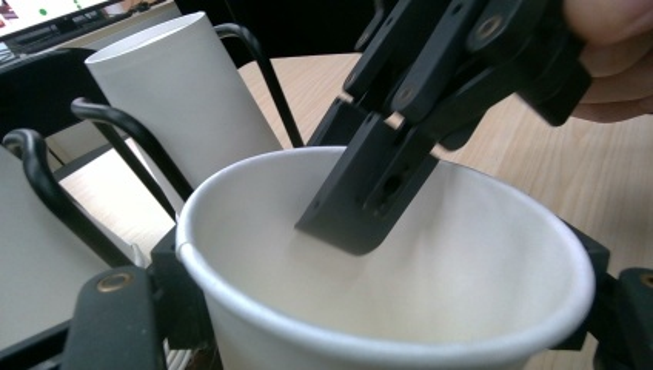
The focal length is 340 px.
- What is the distance between pixel (270, 141) and the cup at (431, 261), measured point to point?
- 0.109 meters.
- Which one's nearer, the cup at (431, 261) or pixel (490, 125)?
- The cup at (431, 261).
- Between pixel (270, 141) and pixel (479, 104), what's closest to the camera?
- Pixel (479, 104).
- Is pixel (592, 221) further back in the scene than pixel (504, 77)?
- Yep.
- Okay, pixel (351, 309) versus pixel (281, 125): which one's closer to the camera?
- Pixel (351, 309).
